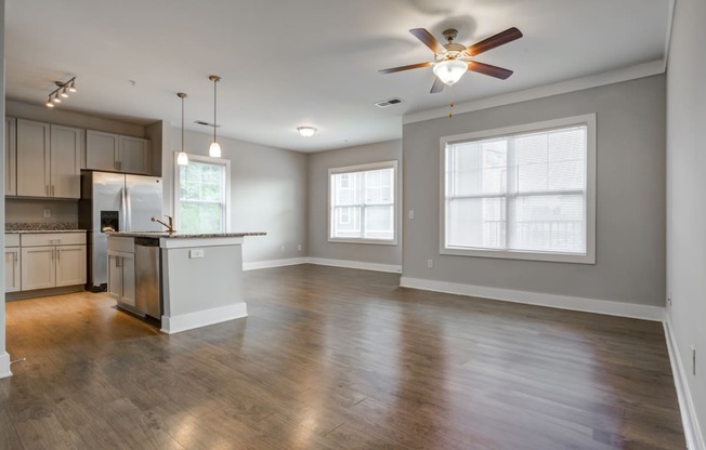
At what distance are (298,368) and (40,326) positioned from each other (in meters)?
2.97

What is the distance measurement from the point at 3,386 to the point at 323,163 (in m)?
7.26

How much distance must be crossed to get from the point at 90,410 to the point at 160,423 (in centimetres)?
49

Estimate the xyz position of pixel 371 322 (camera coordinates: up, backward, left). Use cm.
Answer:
(-103, -391, -20)

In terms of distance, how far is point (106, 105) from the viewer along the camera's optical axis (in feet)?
17.9

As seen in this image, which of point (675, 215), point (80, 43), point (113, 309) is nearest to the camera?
point (675, 215)

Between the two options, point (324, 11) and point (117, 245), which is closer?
point (324, 11)

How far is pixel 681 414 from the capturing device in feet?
6.70

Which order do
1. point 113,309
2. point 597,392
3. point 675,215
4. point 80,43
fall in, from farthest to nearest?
point 113,309 > point 80,43 > point 675,215 > point 597,392

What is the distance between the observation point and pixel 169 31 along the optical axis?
10.9ft

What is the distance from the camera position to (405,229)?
6.05m

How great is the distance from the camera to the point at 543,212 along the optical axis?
473 centimetres

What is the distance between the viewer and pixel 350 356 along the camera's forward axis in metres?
2.96

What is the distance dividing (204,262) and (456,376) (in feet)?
8.71

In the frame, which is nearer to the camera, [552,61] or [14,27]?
[14,27]

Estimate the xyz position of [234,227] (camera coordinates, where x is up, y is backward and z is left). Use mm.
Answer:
(-57, -7777, 2485)

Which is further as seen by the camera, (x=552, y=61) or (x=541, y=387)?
(x=552, y=61)

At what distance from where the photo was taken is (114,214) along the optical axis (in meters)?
5.68

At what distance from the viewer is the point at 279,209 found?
8.72 m

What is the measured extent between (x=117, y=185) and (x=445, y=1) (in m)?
5.31

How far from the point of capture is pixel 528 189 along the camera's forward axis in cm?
482

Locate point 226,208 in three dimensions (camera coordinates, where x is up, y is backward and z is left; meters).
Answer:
(0.34, -7.59, 2.58)

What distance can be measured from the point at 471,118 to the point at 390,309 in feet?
9.77
